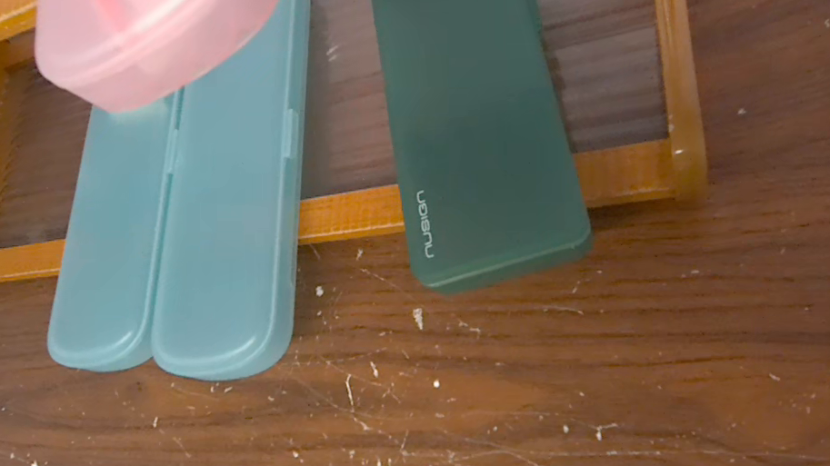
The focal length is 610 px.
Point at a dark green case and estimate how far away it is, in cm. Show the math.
Pixel: (481, 143)
Opposite edges: (385, 92), (542, 53)
Span in pixels = √((542 − 385)² + (92 − 53)²) = 162 px
Actual span ≈ 6.8 cm
Distance from the camera = focal length × actual span ÷ span in pixels = 610 × 6.8 ÷ 162 = 25.6 cm
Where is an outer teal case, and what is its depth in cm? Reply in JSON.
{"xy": [226, 276], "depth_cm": 29.6}
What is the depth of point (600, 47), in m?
0.272
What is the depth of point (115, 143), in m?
0.372
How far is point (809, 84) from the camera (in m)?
0.235
